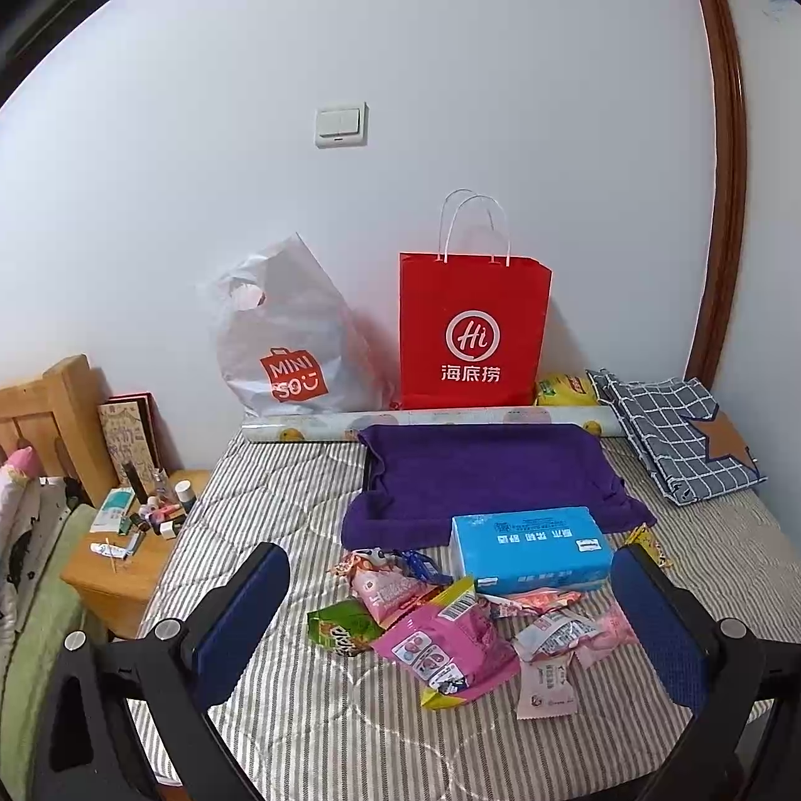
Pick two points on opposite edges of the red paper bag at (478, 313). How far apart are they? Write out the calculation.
Physical span: about 22.4 cm
Endpoints: (400, 313), (546, 313)
Span in pixels = 546 - 400 = 146 px
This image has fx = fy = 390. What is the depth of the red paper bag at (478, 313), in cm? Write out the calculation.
Distance from the camera = focal length * physical span / span in pixels = 390 * 22.4 / 146 = 59.8 cm
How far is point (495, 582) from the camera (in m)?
0.331
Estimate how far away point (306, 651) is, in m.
0.300
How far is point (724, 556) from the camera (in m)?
0.406
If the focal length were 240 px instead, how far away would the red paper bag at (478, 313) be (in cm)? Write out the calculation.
Distance from the camera = focal length * physical span / span in pixels = 240 * 22.4 / 146 = 36.8 cm
